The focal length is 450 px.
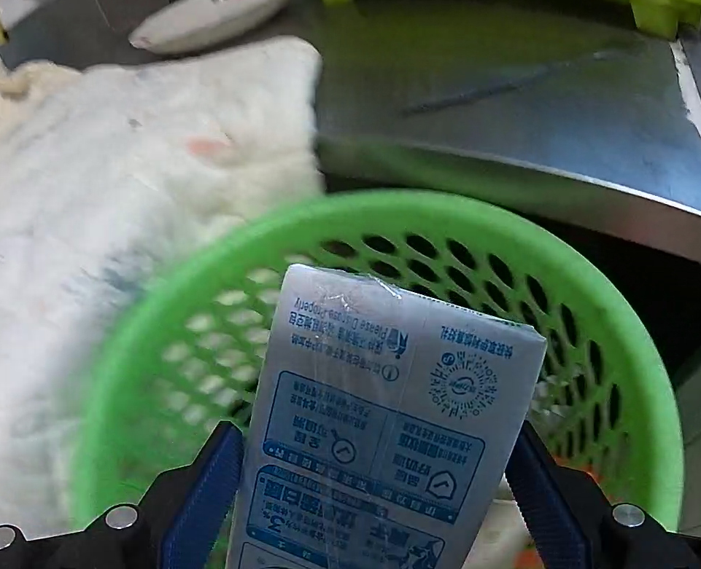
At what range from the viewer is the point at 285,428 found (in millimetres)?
106

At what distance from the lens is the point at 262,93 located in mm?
233

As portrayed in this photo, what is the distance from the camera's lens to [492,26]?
29.0 cm

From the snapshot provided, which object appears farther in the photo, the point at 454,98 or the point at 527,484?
the point at 454,98

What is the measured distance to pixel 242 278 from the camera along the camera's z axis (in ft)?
0.820

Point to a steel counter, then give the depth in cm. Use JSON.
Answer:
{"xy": [519, 109], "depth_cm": 21.8}

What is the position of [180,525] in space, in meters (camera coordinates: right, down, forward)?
(-0.033, 0.046, 0.073)

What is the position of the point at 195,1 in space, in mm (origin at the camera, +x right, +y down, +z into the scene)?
(-185, -337, 434)

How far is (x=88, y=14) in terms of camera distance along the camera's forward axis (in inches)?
21.46

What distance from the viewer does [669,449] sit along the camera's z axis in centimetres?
12.8

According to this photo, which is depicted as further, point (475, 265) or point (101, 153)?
point (101, 153)

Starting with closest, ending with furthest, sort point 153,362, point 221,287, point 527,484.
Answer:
point 527,484 < point 153,362 < point 221,287

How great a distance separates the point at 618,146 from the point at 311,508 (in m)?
0.211

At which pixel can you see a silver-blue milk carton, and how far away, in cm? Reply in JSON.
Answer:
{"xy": [373, 444], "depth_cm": 10.0}

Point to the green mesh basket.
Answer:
(628, 328)

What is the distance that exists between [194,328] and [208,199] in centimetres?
7.3

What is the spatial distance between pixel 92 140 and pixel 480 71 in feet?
0.900

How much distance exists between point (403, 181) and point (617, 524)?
19.7cm

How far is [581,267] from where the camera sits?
0.183 meters

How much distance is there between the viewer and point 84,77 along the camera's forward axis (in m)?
0.402
